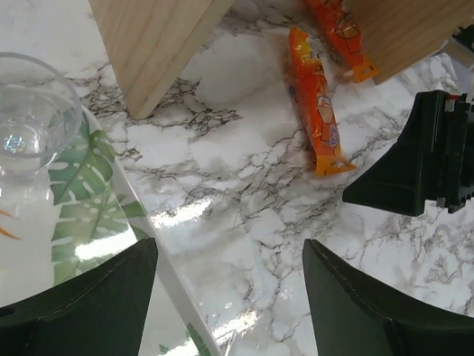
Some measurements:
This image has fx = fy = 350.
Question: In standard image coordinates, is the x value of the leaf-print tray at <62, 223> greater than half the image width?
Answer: no

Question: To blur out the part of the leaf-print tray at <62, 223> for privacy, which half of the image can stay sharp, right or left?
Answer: right

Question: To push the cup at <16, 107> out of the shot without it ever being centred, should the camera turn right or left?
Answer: right

